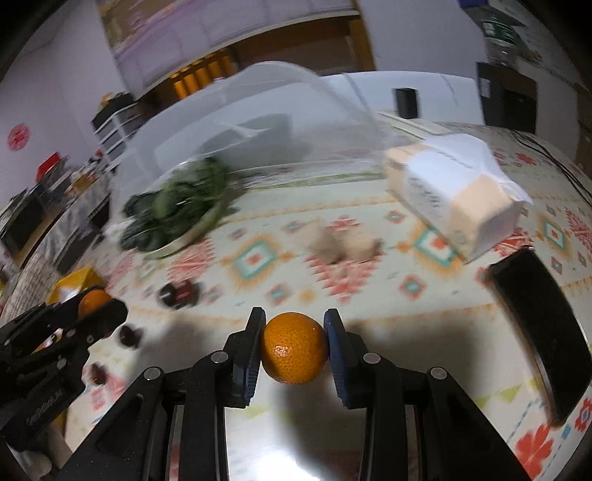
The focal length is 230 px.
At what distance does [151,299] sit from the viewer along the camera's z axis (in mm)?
241

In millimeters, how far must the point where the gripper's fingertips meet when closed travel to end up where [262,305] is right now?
71

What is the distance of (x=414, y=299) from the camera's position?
6.13 inches

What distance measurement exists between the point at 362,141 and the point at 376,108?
529mm

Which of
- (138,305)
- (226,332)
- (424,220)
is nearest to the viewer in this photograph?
(226,332)

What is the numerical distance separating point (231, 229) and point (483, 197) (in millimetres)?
281

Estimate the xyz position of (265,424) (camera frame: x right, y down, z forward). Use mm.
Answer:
(-19, 115, 123)

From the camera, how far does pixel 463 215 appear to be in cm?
13.6

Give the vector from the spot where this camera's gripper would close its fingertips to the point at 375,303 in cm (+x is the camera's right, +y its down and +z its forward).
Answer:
(6.3, 0.0, 3.6)

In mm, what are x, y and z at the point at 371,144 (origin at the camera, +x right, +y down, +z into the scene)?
(101, -143, 254)

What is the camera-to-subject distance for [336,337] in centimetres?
9.1

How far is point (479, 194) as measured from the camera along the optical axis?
5.07 inches

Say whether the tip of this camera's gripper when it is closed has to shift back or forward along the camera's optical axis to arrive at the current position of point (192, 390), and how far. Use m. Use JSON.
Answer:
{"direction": "back", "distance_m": 0.071}

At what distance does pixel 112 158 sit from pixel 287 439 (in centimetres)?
184.1

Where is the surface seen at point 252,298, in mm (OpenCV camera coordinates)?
(-36, 39, 202)

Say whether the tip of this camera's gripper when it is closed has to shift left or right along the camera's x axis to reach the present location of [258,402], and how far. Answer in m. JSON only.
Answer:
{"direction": "left", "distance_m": 0.025}

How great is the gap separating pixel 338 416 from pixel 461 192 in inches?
7.36

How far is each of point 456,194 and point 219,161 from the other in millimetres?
303

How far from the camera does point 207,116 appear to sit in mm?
369

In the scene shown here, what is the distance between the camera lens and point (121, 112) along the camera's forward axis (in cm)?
94.0

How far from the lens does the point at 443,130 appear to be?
29.7 cm

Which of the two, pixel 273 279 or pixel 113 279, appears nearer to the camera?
pixel 273 279

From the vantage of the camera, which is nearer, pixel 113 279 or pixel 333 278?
pixel 333 278

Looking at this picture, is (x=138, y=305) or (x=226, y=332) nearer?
(x=226, y=332)

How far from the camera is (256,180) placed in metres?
0.340

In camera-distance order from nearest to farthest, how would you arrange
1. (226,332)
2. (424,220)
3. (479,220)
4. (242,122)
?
(479,220), (226,332), (424,220), (242,122)

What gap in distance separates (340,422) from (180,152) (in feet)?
1.757
